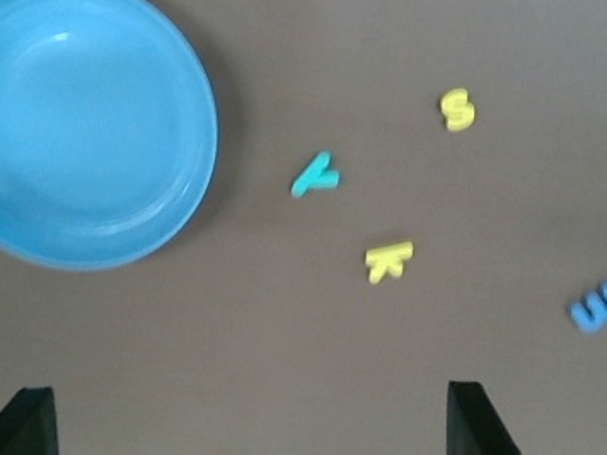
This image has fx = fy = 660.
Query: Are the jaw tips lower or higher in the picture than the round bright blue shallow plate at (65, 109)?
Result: lower
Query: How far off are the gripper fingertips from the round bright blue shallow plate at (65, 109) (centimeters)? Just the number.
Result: 33.2
